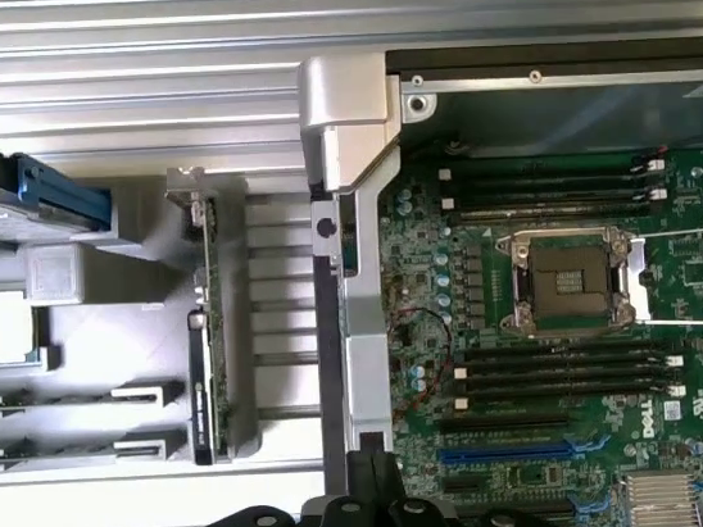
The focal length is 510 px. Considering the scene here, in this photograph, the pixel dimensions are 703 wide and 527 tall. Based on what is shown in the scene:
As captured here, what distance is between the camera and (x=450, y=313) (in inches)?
14.23

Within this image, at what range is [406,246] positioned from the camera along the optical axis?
364 mm

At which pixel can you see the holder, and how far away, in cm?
[87, 327], 35.9 cm

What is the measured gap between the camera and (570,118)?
0.967 ft

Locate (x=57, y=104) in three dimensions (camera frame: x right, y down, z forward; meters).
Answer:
(-0.227, -0.123, 0.380)

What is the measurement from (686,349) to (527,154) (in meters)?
0.18

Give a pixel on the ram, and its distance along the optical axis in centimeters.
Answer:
[562, 373], 36.0 centimeters

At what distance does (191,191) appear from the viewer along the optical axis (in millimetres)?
257

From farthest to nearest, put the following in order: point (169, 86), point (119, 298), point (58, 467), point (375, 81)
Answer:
point (169, 86) > point (58, 467) > point (119, 298) > point (375, 81)

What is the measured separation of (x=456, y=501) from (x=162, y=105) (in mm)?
364

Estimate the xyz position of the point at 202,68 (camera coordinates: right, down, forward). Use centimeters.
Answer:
(-11.5, -15.0, 38.6)

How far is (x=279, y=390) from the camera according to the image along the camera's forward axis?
1.221ft

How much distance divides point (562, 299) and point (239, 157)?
259 mm

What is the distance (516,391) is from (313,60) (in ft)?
0.86

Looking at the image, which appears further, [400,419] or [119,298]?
[400,419]

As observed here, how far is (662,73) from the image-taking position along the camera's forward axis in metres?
0.22

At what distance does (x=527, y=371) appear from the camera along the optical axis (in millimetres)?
359

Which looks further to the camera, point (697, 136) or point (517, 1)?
point (517, 1)

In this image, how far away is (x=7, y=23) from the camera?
38.3 cm
